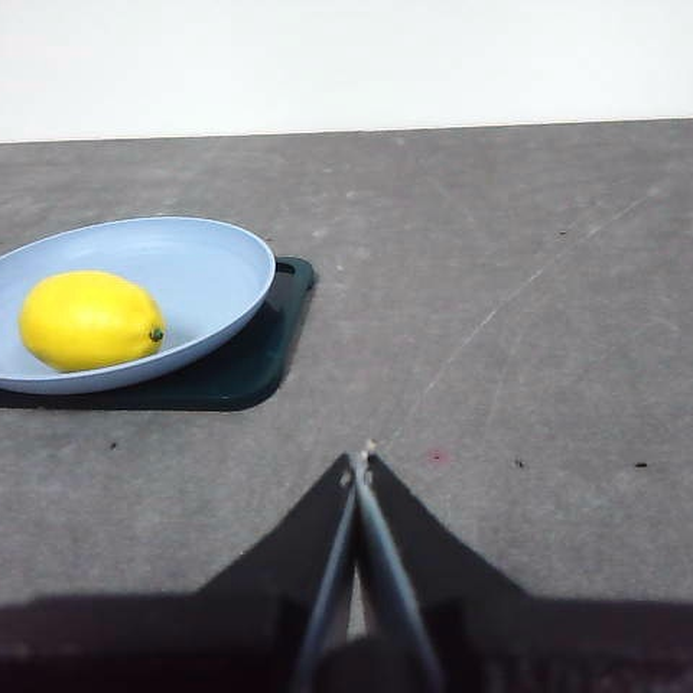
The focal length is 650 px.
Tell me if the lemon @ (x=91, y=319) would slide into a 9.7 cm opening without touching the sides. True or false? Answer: True
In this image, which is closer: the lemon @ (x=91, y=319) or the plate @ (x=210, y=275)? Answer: The lemon
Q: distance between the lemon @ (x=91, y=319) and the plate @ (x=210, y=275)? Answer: 4.8 in
